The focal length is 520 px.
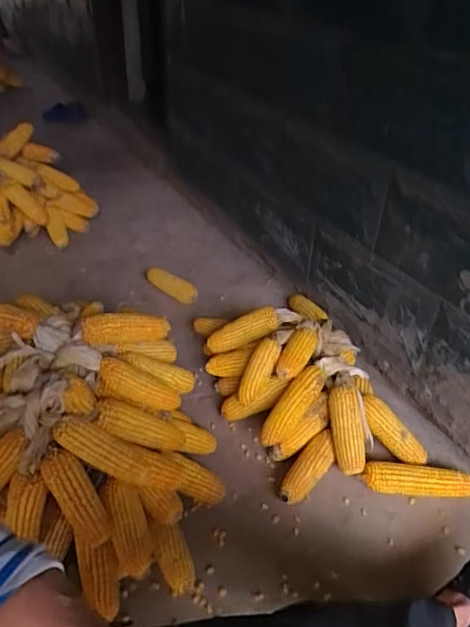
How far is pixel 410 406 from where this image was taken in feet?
3.959

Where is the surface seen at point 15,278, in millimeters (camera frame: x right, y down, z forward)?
(-685, -110, 1615)

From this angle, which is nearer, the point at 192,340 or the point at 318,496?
the point at 318,496

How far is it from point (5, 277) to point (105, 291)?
33.8 centimetres

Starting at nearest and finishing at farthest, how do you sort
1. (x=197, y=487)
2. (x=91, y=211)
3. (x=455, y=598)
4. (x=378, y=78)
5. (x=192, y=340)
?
(x=455, y=598)
(x=197, y=487)
(x=378, y=78)
(x=192, y=340)
(x=91, y=211)

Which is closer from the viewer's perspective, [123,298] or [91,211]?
[123,298]

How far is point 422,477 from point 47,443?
2.234 ft

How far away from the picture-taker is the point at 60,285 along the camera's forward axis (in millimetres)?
1594

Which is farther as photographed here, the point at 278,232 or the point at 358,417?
the point at 278,232

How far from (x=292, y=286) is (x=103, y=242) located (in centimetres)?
65.5

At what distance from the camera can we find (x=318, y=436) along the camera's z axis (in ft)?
3.493

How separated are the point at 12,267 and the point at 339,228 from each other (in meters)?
1.034

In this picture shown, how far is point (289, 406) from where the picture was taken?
1068 millimetres

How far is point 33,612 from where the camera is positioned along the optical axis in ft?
0.863

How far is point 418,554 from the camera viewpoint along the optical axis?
91.5cm

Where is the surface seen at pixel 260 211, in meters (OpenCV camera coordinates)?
(0.076, -0.301, 1.538)

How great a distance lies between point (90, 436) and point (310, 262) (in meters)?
0.777

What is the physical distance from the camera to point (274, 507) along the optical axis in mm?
979

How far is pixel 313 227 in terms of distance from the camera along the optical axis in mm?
1342

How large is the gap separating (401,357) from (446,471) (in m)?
0.263

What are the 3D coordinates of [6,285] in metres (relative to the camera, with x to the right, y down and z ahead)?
(-0.717, -0.087, 1.623)

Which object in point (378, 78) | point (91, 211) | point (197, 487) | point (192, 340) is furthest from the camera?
point (91, 211)

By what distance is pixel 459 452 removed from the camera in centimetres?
108.2
